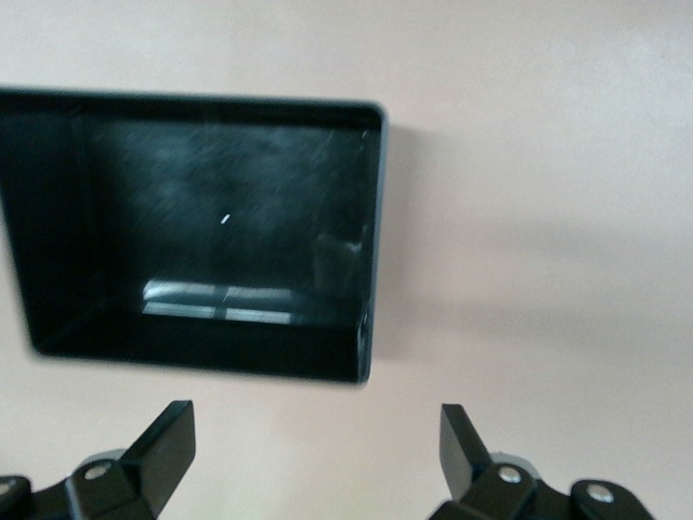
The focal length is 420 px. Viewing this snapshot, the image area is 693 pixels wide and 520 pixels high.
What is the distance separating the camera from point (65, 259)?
0.43m

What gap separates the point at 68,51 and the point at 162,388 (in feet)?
1.24

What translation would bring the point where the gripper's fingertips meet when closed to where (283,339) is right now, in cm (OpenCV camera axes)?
(-5.9, 2.3, 28.2)

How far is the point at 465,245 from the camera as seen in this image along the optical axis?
0.43 meters

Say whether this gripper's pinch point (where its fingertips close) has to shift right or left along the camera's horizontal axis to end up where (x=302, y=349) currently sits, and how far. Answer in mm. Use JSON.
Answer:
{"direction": "left", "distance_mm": 37}

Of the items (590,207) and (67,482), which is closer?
(67,482)

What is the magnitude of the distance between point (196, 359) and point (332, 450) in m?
0.22

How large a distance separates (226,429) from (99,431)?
0.564 ft

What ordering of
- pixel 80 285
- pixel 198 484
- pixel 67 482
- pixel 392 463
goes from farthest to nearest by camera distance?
pixel 198 484 > pixel 392 463 > pixel 80 285 > pixel 67 482

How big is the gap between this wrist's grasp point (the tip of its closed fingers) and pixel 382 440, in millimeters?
382

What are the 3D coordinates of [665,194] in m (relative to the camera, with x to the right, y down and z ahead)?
(0.305, -0.065, 0.401)

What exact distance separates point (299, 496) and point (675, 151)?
0.57 metres

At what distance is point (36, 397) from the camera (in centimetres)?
52.7

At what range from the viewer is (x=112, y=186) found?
1.446ft

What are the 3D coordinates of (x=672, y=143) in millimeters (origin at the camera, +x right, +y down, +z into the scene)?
(302, -110, 388)

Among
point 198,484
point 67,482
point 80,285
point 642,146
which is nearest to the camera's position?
point 67,482

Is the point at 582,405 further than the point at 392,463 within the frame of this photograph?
No

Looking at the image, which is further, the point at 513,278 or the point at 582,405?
the point at 582,405

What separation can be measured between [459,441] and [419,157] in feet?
1.07

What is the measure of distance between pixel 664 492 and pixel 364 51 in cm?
60.5

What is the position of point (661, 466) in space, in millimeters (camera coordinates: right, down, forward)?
(367, 241, 490)

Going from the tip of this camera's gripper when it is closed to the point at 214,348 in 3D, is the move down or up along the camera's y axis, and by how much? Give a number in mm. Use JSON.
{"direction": "down", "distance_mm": 28}

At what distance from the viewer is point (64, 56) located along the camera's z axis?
40.5 centimetres

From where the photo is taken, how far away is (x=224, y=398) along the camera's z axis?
506 millimetres

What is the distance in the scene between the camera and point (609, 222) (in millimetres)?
413

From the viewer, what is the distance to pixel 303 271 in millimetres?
450

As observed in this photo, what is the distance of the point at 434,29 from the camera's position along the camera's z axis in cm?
37.4
